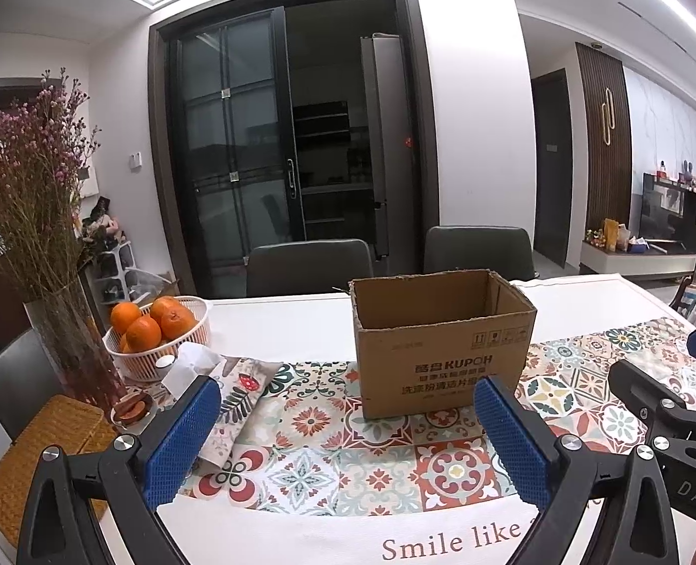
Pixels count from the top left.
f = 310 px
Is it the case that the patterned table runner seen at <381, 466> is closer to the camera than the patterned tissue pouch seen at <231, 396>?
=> Yes
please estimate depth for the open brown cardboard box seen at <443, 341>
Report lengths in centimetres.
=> 33.6
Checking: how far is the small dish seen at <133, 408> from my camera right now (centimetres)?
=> 37.4
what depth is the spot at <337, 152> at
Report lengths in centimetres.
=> 315.9
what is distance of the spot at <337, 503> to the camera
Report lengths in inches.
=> 10.7
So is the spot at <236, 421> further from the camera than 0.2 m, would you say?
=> Yes
